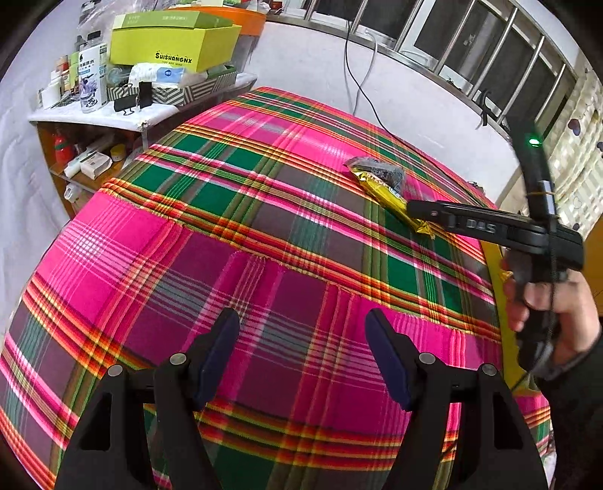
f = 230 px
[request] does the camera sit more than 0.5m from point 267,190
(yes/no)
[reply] No.
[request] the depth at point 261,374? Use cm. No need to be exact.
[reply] Around 13cm.
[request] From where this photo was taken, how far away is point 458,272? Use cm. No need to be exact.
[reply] Maybe 24cm.
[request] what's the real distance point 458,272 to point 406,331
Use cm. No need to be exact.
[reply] My estimate is 14cm.
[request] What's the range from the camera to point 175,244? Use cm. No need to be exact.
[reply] Looks like 16cm.
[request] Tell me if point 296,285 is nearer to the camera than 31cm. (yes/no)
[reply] Yes.
